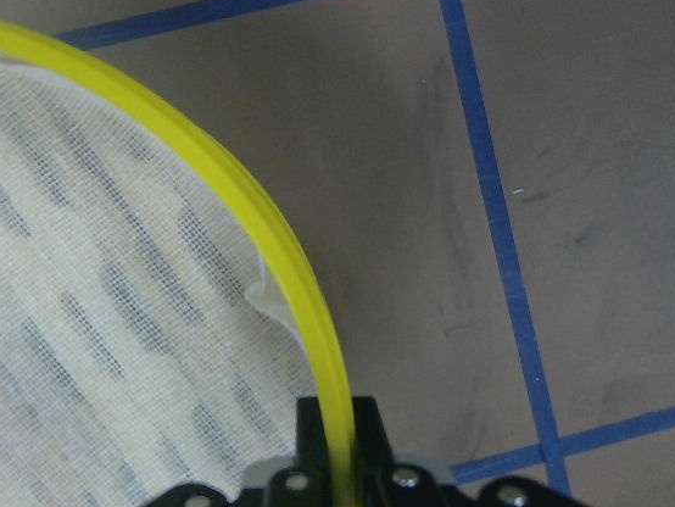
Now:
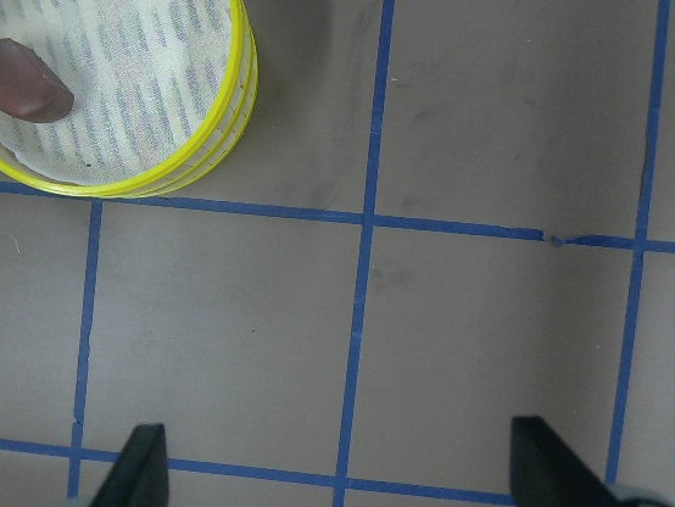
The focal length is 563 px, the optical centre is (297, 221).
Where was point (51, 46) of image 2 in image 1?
out of view
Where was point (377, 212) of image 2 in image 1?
[562, 433]
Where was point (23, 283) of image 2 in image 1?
out of view
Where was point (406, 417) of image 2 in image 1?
out of view
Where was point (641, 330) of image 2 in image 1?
out of view
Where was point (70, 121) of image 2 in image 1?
out of view
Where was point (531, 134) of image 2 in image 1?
out of view
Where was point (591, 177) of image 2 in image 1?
out of view
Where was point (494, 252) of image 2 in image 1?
out of view
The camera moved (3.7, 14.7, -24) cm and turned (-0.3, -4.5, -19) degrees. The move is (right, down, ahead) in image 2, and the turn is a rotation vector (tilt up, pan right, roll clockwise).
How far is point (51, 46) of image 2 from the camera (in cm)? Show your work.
Same point in image 1: out of view, so can't triangulate
Depth by eye: about 44.1 cm
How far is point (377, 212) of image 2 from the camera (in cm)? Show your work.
Same point in image 1: (562, 433)
Lens distortion: small
Corrected for the turn = (562, 433) rotated by (0.3, 4.5, 19) degrees = (529, 522)
Disparity in y = 522 - 212 = 310 px
Pixels from centre = 522 - 221 = 301 px
Depth = (focal length * move down - pixels from centre * move ahead) / disparity = (563 * 14.7 - 301 * (-24)) / 310 = (8276.1 - (-7224)) / 310 = 15500.1 / 310 = 50.0 cm
